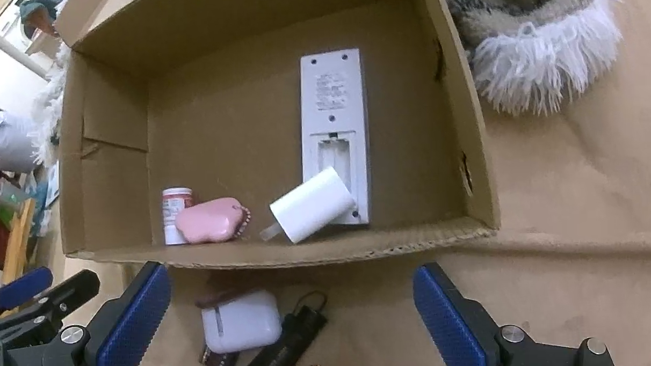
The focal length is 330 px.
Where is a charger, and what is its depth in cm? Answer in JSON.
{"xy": [309, 211], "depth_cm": 18.0}
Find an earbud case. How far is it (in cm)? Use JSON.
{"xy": [241, 321], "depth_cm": 20.5}
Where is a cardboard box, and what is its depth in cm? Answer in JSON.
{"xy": [104, 148], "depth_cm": 26.3}
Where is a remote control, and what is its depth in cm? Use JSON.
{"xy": [333, 116], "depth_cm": 22.1}
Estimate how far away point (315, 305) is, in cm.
21.1
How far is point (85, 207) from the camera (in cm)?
23.5
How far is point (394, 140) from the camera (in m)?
0.220
